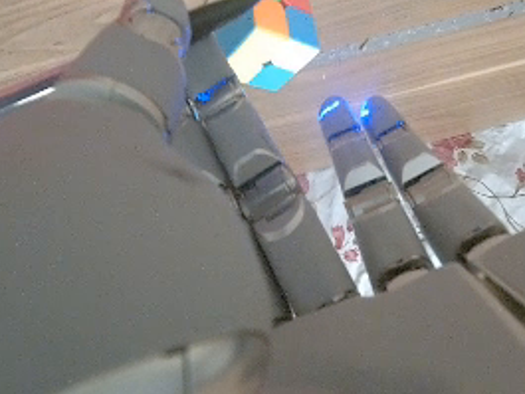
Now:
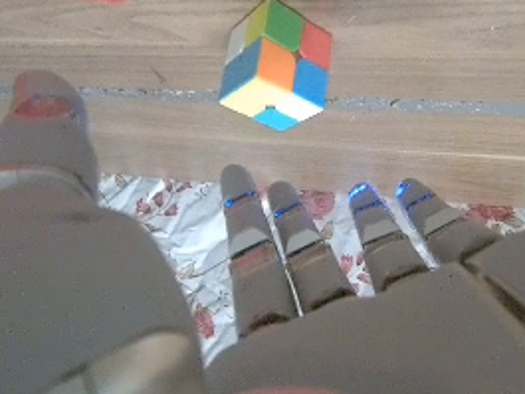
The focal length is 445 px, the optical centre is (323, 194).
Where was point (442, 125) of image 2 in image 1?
[407, 58]
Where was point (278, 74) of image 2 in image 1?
[273, 22]
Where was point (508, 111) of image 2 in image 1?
[465, 24]
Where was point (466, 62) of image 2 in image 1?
out of view
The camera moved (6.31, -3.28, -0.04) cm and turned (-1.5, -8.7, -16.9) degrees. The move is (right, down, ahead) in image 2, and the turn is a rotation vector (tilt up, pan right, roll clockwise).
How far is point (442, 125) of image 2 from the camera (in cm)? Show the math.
In image 1: (407, 58)
Lens distortion: small, but non-square pixels can throw off triangulation
Depth ≈ 38.0 cm
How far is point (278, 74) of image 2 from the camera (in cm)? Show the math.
In image 1: (273, 22)
Lens distortion: small, but non-square pixels can throw off triangulation
Depth ≈ 25.2 cm
